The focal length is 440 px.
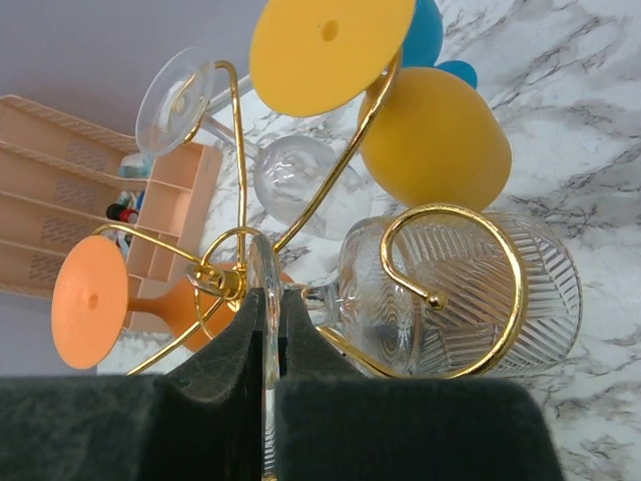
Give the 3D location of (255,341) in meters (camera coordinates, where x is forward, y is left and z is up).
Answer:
(0.096, 0.015, -0.022)

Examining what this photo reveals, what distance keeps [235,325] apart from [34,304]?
35.55 inches

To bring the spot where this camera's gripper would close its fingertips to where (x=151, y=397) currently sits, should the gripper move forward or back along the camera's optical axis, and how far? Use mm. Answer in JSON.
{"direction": "back", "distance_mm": 116}

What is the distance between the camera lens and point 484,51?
1.702 ft

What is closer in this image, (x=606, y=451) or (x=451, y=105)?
(x=451, y=105)

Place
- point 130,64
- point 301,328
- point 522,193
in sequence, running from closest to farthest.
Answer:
point 301,328 → point 522,193 → point 130,64

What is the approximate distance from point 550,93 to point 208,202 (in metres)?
0.53

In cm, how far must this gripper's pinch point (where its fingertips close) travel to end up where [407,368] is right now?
6.1

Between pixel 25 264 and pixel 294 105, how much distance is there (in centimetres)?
84.3

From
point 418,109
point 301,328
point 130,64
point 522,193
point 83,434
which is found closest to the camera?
point 83,434

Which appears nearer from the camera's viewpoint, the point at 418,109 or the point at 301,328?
the point at 301,328

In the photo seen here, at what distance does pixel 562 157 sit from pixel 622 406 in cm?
23.1

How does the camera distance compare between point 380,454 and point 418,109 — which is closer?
point 380,454

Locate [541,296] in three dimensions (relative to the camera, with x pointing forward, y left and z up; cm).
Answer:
(17.3, -8.5, -2.2)

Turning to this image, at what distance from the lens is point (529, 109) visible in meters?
0.47

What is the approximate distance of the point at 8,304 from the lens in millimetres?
780

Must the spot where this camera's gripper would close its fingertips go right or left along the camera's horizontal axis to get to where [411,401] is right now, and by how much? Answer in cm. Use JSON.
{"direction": "right", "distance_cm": 2.1}

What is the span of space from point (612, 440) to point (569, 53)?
37.1 cm

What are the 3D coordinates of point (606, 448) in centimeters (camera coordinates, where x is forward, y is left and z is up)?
(37.0, -23.6, -17.2)

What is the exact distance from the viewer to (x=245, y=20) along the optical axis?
2.210 ft

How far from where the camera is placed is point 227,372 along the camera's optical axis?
79 millimetres

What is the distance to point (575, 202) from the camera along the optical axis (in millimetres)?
427

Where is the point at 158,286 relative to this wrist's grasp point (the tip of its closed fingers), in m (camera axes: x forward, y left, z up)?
(0.537, 0.247, -0.054)

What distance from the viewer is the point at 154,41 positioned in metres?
0.68

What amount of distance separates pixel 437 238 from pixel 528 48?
1.355ft

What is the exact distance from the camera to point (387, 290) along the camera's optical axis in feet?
0.58

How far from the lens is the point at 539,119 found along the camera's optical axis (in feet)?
1.52
